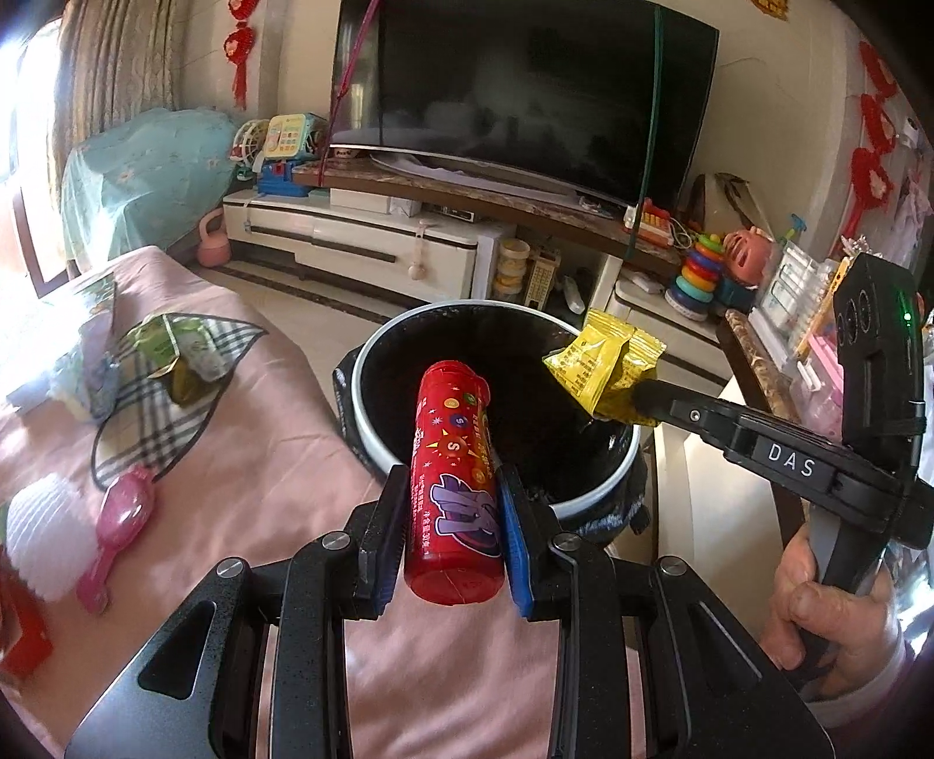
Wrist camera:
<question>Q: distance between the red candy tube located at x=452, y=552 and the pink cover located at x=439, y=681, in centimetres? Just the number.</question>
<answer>10.3</answer>
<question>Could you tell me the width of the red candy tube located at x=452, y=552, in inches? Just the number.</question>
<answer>1.0</answer>
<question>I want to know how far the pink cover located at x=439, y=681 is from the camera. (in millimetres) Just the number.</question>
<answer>123</answer>
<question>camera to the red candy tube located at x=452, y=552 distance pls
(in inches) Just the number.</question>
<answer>3.2</answer>
